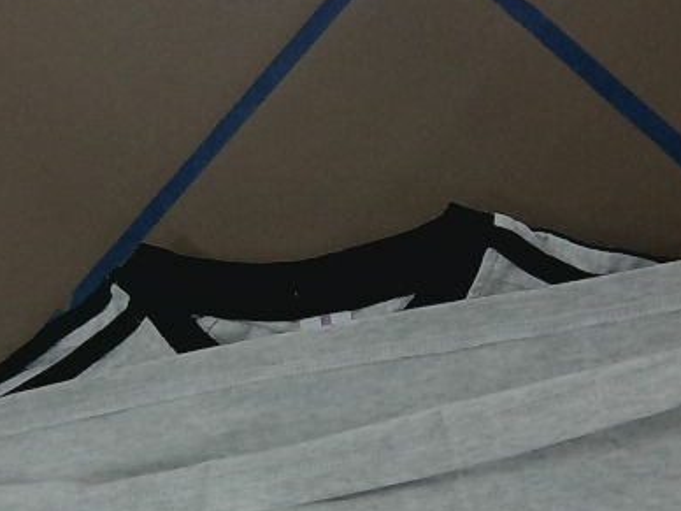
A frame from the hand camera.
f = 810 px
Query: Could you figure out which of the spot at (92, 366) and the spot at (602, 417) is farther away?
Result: The spot at (92, 366)
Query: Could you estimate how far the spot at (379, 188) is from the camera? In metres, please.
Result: About 0.392 m
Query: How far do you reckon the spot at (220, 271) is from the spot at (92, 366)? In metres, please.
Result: About 0.086 m
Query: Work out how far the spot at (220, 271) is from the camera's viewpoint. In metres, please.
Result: About 0.406 m
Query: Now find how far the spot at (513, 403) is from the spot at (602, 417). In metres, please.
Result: About 0.039 m
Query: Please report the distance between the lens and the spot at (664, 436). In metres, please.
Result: About 0.358 m
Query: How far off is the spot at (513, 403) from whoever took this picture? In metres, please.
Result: About 0.371 m
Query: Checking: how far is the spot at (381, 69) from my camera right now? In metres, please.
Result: About 0.394 m
